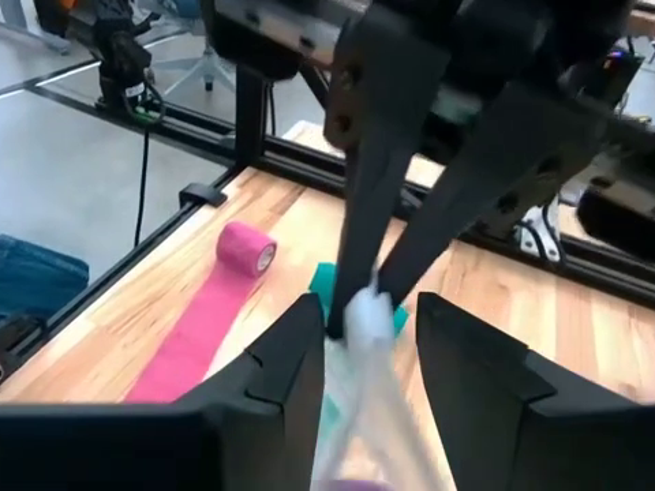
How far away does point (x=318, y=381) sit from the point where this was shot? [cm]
Estimated at 9.0 cm.

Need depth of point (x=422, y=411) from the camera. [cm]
The depth is 40.4 cm.

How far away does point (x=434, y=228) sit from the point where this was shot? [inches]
Roughly 4.5 in.

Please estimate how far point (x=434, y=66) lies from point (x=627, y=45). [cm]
~281.9 cm

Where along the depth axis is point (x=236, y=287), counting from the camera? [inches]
I'd say 18.9 in.

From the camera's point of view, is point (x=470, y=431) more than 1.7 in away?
yep

